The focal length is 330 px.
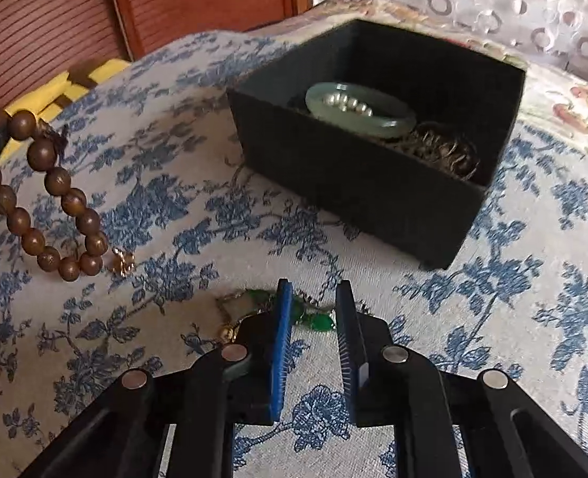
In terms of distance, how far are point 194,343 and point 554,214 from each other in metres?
0.208

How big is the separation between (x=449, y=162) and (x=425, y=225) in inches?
2.18

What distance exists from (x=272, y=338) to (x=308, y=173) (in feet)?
0.291

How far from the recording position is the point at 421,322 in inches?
5.10

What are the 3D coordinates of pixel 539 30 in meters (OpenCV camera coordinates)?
(1.362, -1.130, 1.138)

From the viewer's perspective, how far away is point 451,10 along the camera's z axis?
4.616 ft

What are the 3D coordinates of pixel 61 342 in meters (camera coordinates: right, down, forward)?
(-0.126, 0.059, 0.137)

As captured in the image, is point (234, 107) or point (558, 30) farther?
point (558, 30)

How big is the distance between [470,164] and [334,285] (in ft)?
0.331

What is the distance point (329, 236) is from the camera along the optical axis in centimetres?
16.0

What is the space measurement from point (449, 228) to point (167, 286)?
13.1cm

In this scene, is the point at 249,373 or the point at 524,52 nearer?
the point at 249,373

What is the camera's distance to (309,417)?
11.4cm

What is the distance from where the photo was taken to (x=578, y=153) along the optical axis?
6.77 inches

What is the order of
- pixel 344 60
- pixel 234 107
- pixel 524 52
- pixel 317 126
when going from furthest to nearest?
pixel 524 52, pixel 344 60, pixel 234 107, pixel 317 126

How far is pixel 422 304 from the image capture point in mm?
134

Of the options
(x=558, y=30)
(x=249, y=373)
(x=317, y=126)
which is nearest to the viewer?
(x=249, y=373)

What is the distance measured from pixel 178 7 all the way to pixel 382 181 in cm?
99.3

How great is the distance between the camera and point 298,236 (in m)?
0.162

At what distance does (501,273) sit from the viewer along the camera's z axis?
0.135 m

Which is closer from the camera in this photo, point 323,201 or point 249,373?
point 249,373

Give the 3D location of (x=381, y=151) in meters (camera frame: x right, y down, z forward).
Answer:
(0.032, -0.031, 0.112)

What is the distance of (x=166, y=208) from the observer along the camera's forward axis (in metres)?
0.182
